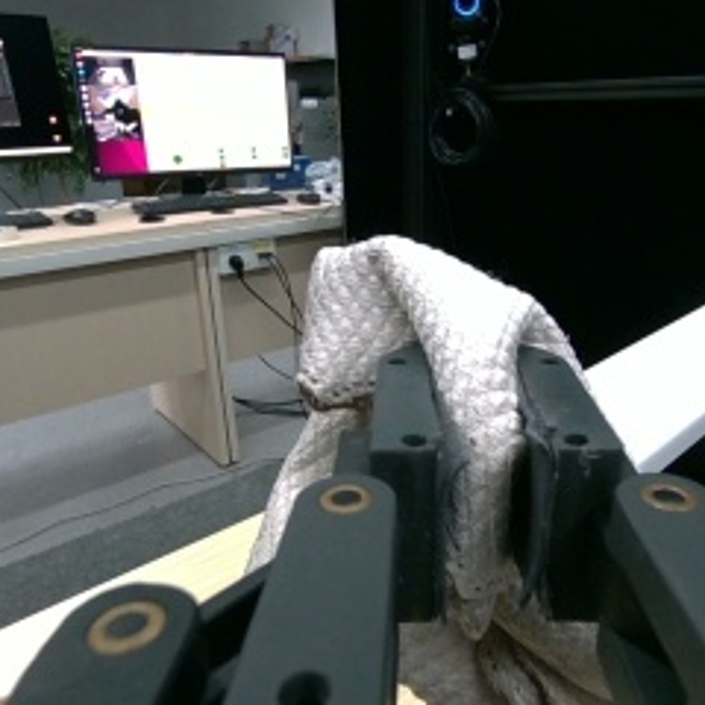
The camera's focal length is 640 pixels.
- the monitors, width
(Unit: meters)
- 0.34 metres
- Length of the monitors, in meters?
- 0.60 metres, roughly.
